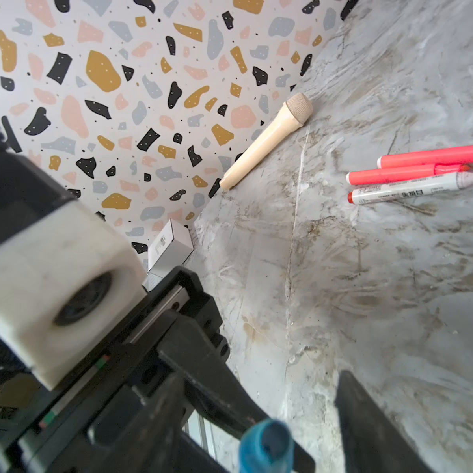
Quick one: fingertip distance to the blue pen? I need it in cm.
Roughly 2.3 centimeters.
